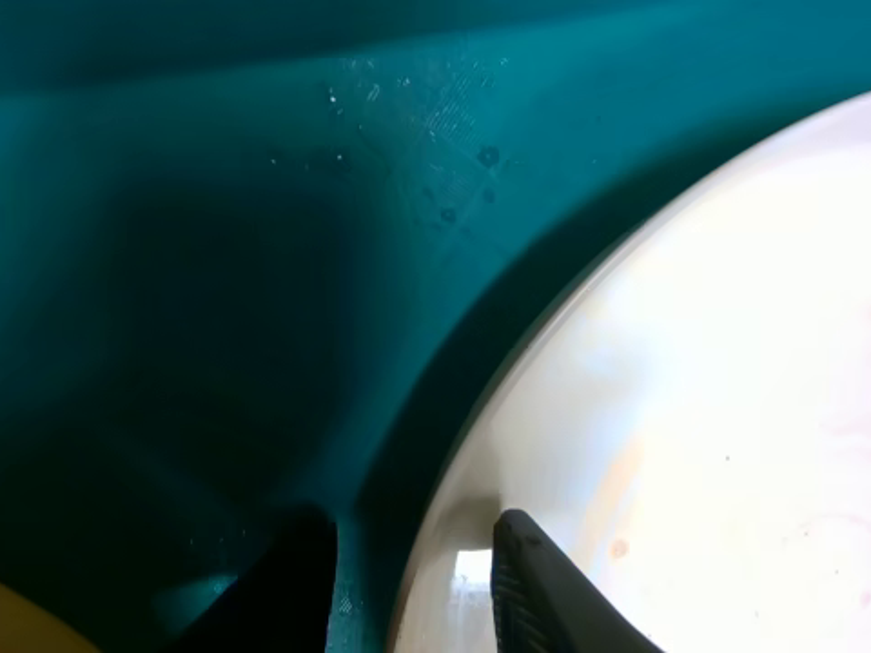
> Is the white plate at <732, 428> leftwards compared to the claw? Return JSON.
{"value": false}
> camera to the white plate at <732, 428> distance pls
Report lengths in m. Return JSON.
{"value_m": 0.108}
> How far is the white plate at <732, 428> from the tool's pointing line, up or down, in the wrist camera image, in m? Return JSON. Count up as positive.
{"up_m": 0.008}
